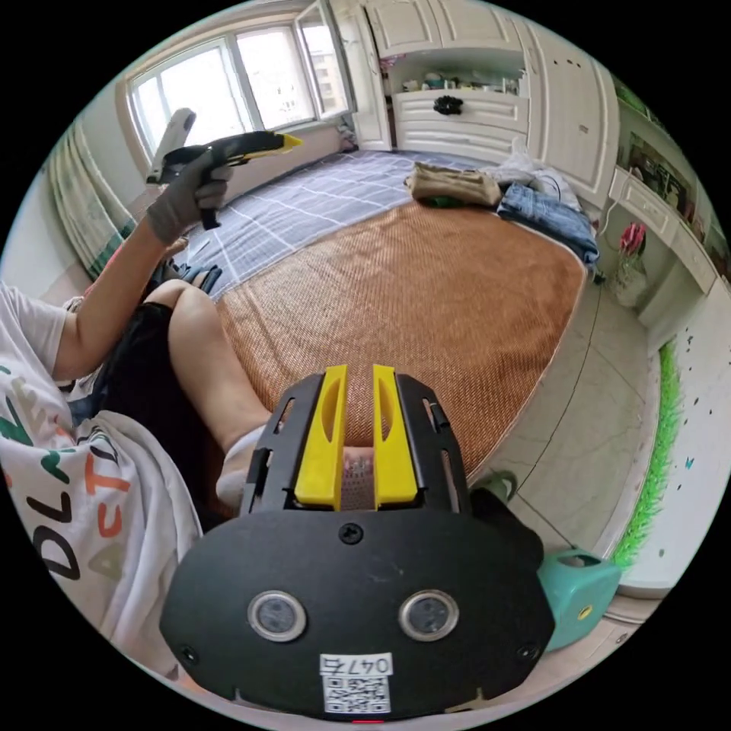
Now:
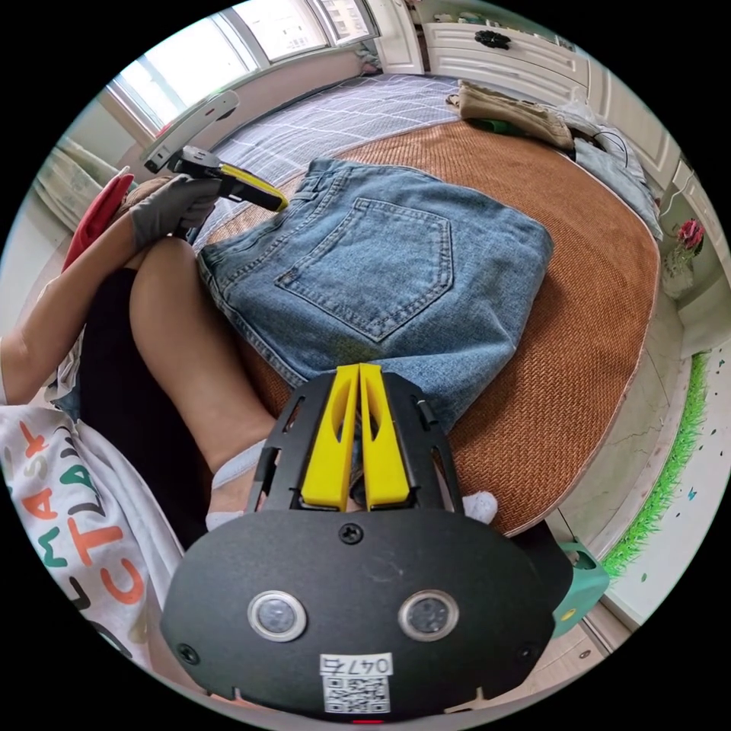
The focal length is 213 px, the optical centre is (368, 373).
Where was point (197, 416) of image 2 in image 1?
[217, 411]
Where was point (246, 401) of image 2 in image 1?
[254, 403]
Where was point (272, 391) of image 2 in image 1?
[271, 399]
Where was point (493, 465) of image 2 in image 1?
hidden
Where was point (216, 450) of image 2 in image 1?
[229, 432]
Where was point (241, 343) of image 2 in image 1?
[249, 370]
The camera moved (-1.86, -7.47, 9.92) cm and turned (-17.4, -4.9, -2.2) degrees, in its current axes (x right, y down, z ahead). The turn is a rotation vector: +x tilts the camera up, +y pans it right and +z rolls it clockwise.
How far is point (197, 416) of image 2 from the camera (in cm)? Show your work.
Same point in image 1: (217, 411)
Lens distortion: too large to triangulate
Depth ≈ 16.3 cm
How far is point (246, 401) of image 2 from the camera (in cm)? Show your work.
Same point in image 1: (254, 403)
Lens distortion: too large to triangulate
Depth ≈ 18.0 cm
